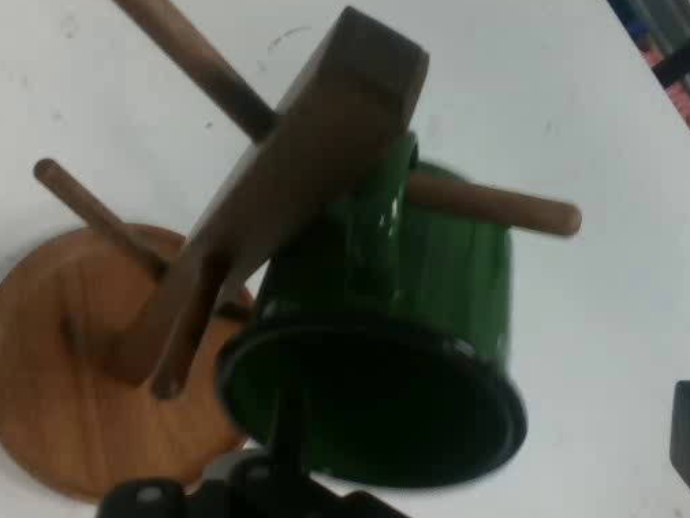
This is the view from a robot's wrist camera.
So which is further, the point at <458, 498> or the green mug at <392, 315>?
the point at <458, 498>
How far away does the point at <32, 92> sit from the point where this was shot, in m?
about 0.483 meters
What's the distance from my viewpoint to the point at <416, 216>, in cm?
about 23.2 centimeters
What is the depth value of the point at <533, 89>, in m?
about 0.640 meters
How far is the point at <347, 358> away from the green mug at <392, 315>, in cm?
about 7.3 centimeters
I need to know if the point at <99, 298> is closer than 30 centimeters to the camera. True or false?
false
